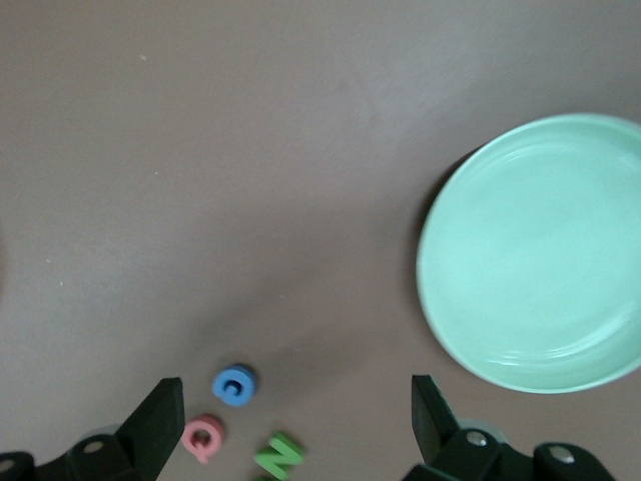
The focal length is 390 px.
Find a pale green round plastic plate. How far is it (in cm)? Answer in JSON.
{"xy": [541, 256], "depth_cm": 29.1}
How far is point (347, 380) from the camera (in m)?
0.314
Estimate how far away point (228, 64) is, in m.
0.274
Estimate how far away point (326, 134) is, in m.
0.282
